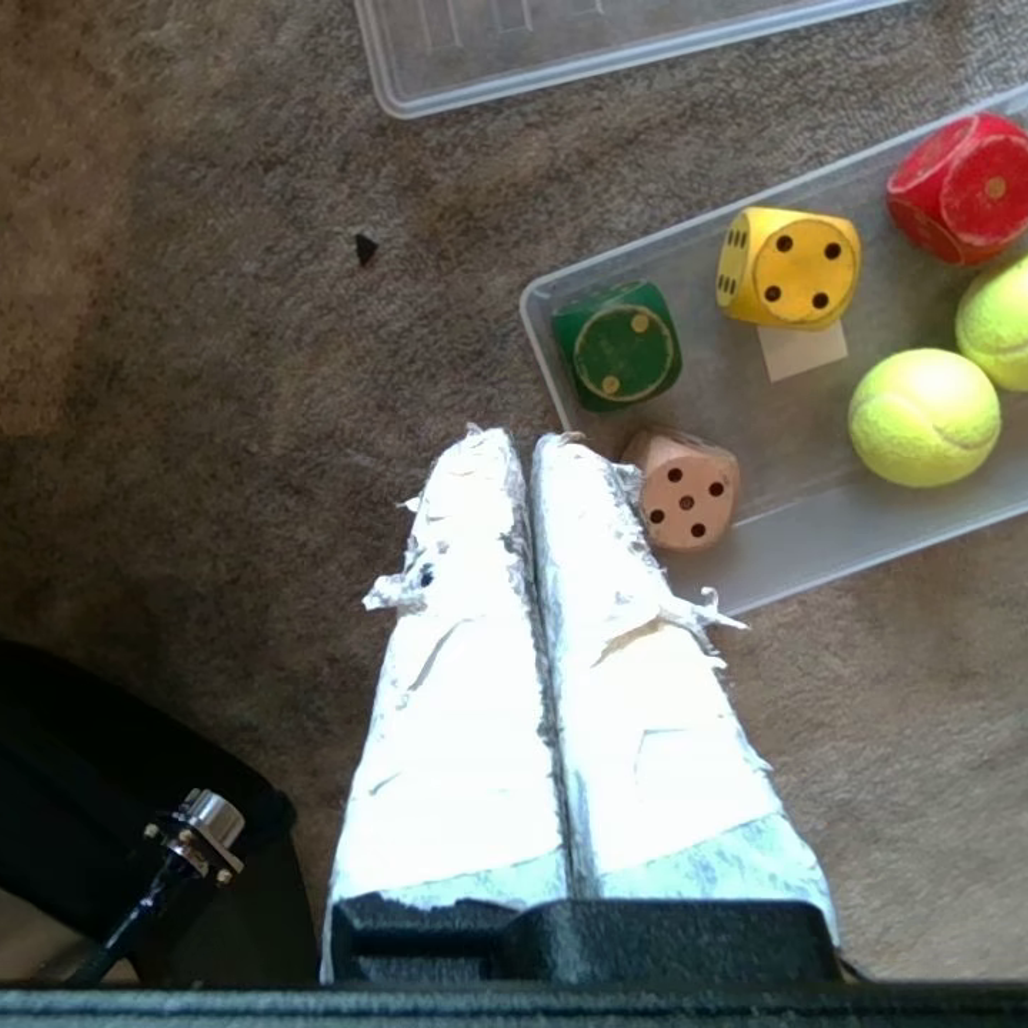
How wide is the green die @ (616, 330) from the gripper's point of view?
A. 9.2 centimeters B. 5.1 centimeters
B. 5.1 centimeters
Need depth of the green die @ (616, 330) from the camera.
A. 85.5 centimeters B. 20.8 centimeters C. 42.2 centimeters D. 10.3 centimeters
C. 42.2 centimeters
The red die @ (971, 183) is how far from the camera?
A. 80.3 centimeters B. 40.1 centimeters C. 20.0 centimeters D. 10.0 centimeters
B. 40.1 centimeters
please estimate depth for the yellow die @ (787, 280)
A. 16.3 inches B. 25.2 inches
A. 16.3 inches
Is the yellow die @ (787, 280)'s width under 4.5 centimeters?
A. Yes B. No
B. No
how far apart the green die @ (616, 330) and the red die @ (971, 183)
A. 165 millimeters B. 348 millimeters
A. 165 millimeters
